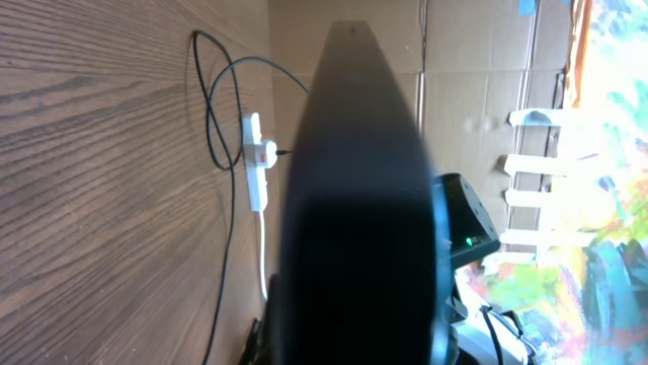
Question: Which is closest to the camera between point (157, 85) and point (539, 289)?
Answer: point (157, 85)

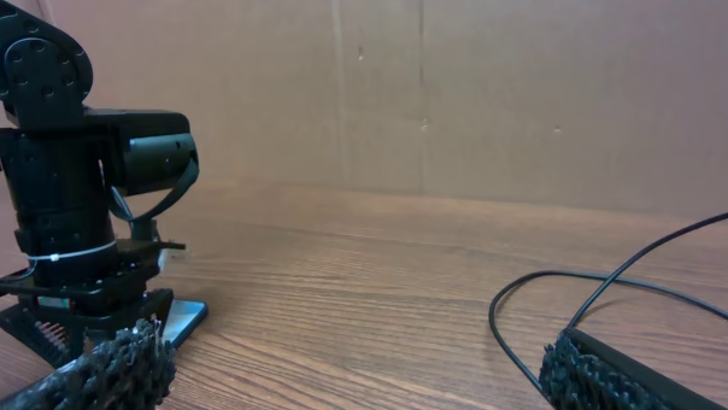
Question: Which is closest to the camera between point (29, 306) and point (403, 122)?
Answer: point (29, 306)

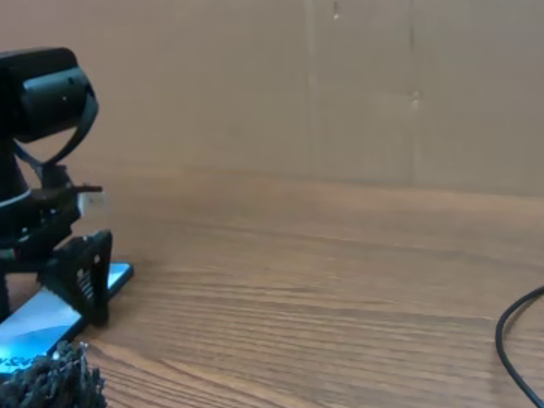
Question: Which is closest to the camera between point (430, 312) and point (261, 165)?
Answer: point (430, 312)

